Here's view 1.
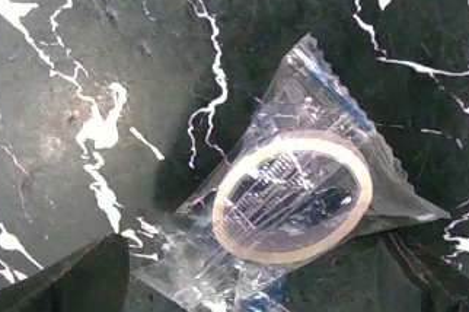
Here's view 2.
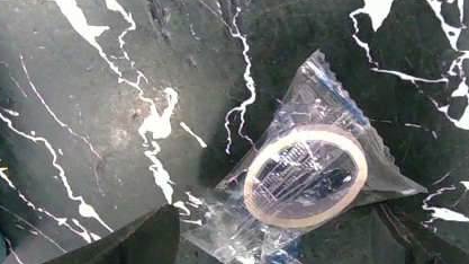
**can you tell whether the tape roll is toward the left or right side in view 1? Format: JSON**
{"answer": "right"}

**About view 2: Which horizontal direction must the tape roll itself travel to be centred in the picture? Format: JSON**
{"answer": "left"}

